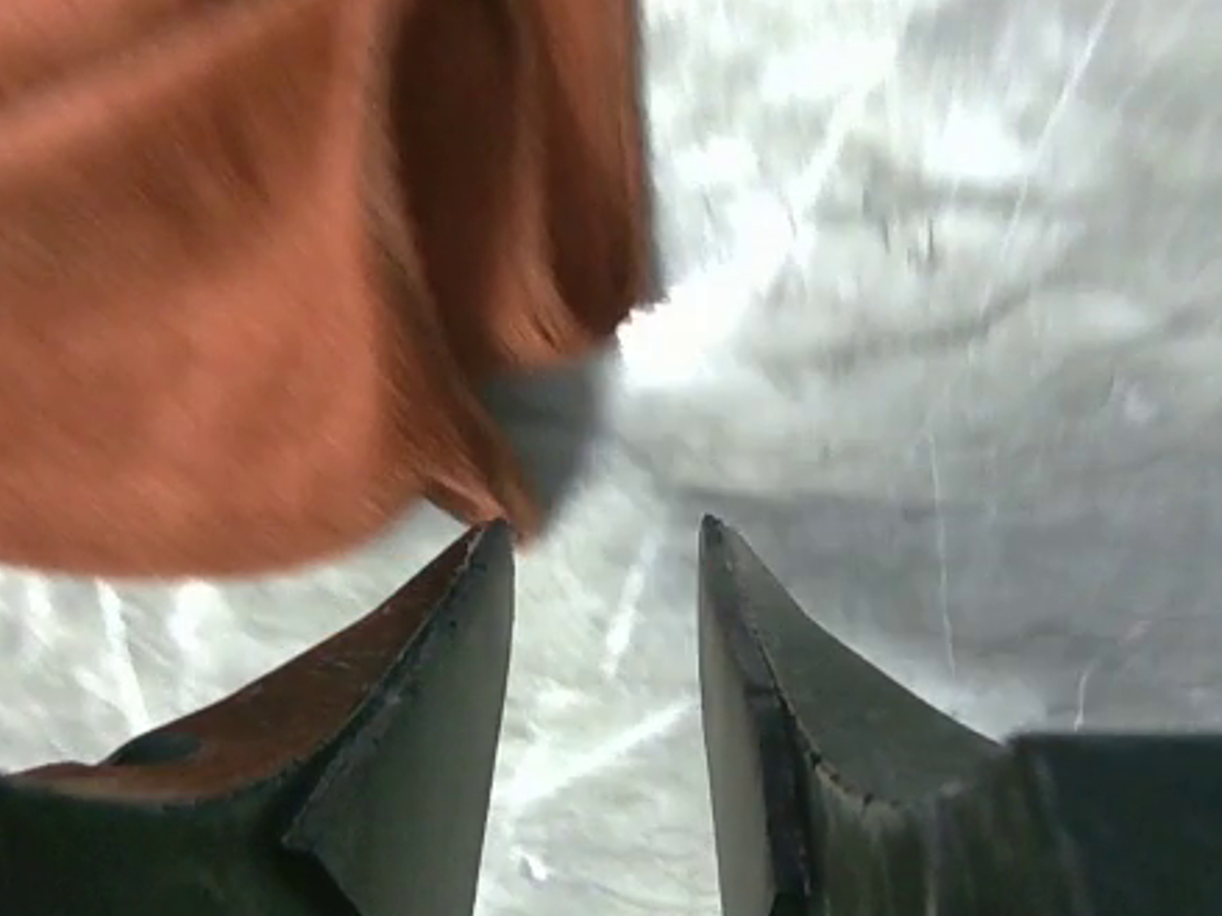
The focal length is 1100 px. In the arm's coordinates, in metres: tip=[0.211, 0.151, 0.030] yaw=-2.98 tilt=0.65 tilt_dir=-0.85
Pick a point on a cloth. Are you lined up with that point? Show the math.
Cloth: pixel (187, 121)
Where the gripper would land if it went straight down: (660, 492)
Error right in the picture ~ -0.068 m
Error up in the picture ~ 0.055 m
Picture right, in the arm's axes = (cos(yaw), sin(yaw)) = (cos(-2.98), sin(-2.98)) = (-0.987, -0.161)
Picture up, in the arm's axes = (-sin(yaw), cos(yaw)) = (0.161, -0.987)
Move = error right * picture right + error up * picture up = -0.068 * (-0.987, -0.161) + 0.055 * (0.161, -0.987) = (0.076, -0.043) m
New position = tip + move = (0.211, 0.151) + (0.076, -0.043) = (0.287, 0.108) m
Length of the move = sqrt(0.076**2 + (-0.043)**2) = 0.087 m
Lined up (within 0.02 m)? 0.087 >= 0.02, so no
